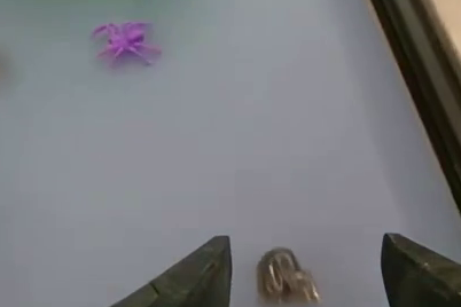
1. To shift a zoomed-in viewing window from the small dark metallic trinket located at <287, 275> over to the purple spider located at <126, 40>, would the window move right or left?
left
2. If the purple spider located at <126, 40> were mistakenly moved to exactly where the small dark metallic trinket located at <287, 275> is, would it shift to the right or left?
right
